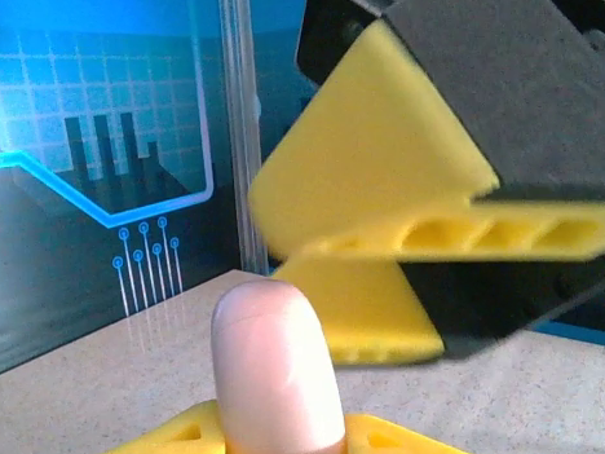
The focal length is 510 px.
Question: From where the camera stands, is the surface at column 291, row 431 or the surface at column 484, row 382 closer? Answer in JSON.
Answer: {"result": "surface at column 291, row 431"}

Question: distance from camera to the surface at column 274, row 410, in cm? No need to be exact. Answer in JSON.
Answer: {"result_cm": 7}

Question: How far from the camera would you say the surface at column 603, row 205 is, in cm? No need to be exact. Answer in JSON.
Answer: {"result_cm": 8}

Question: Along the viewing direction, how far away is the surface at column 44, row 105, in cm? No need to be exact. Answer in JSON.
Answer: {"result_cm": 62}

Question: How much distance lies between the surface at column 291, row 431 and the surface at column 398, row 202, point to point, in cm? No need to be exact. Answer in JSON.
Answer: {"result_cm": 4}

